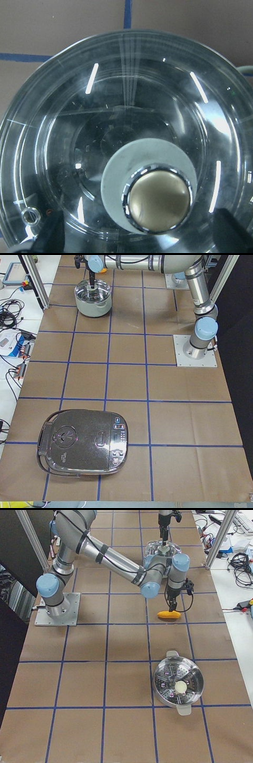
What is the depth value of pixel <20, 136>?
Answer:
About 20.2 cm.
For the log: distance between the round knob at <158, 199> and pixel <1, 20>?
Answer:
About 29.7 cm.
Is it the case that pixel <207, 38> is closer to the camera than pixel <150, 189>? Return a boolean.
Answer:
False
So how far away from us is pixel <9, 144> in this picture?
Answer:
About 19.7 cm.
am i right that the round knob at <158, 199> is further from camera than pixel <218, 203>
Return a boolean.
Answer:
False
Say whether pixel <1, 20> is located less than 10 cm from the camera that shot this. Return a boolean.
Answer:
False
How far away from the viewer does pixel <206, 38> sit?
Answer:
About 33.8 cm.
